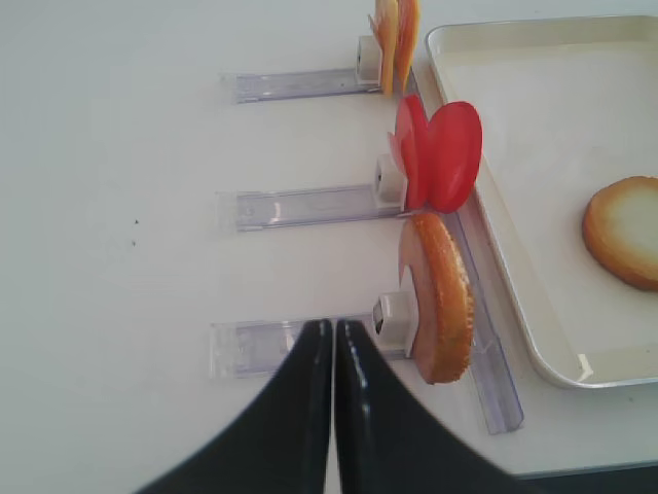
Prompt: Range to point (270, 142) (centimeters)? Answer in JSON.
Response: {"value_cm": 42.0}

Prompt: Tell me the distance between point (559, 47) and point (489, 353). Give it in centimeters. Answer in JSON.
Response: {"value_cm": 33.2}

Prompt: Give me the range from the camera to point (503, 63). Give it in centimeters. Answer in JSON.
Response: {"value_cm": 47.9}

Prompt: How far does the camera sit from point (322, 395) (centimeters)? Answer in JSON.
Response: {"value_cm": 8.6}

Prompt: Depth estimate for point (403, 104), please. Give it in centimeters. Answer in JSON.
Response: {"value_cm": 34.8}

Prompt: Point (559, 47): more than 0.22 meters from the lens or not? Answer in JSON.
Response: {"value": true}

